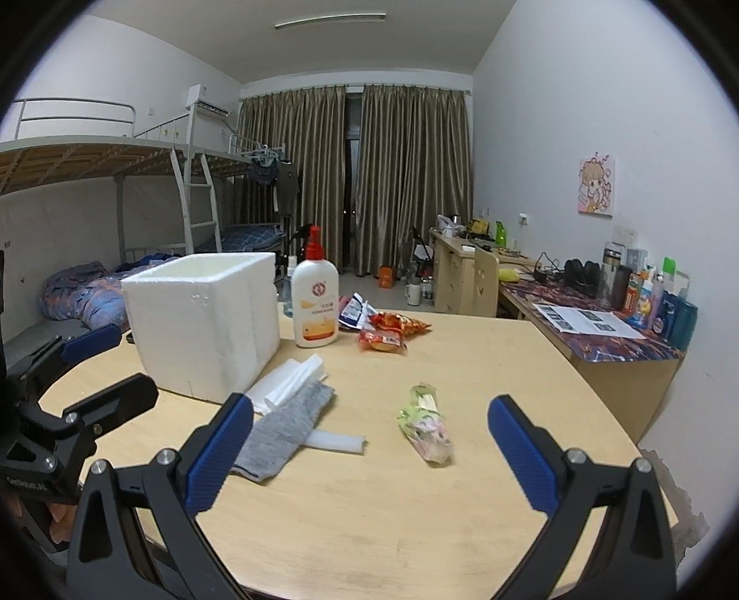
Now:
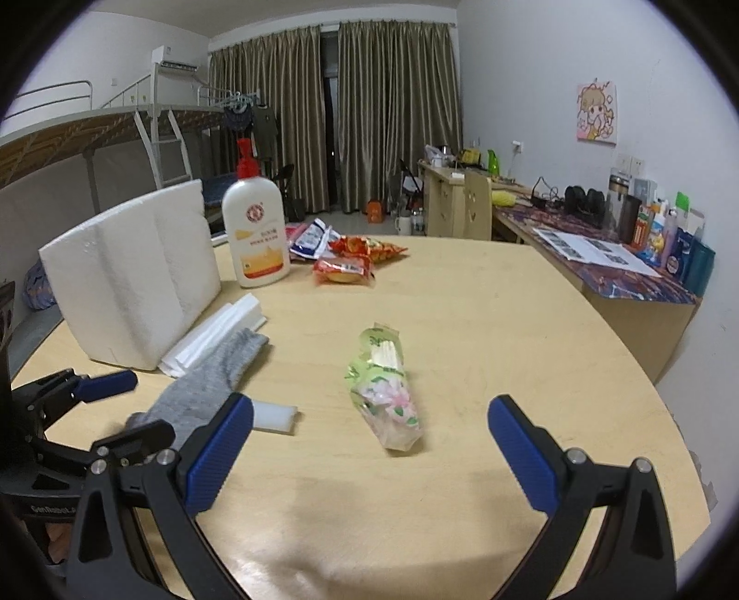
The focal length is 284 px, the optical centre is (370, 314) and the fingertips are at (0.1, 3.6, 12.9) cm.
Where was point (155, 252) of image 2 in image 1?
[246, 311]
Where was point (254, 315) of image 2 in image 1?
[319, 370]
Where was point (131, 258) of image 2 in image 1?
[231, 314]
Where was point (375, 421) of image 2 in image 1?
[422, 443]
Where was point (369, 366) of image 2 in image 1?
[418, 409]
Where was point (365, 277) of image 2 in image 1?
[400, 347]
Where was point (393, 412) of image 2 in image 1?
[437, 435]
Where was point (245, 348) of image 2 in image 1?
[319, 395]
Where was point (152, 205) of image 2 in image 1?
[247, 272]
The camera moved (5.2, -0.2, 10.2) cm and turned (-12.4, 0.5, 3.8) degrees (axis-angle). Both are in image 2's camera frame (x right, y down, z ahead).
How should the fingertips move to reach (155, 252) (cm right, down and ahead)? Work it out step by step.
Same point in image 1: (246, 311)
Lens distortion: too large to triangulate
Depth ≈ 21.2 cm
Right of the camera ≈ -20.8 cm
Down from the camera ≈ -6.0 cm
Offset = (right, down, depth) - fingertips = (-20.8, -6.0, 21.2) - (0.1, 3.6, 12.9) = (-20.9, -9.6, 8.3) cm
Between the fingers? no
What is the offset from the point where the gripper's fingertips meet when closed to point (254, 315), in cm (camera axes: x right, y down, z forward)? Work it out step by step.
Same point in image 1: (319, 370)
Lens distortion: too large to triangulate
Depth ≈ 27.9 cm
Right of the camera ≈ -12.1 cm
Down from the camera ≈ 0.1 cm
Offset = (right, down, depth) - fingertips = (-12.1, 0.1, 27.9) - (0.1, 3.6, 12.9) = (-12.2, -3.5, 15.0) cm
Between the fingers? no
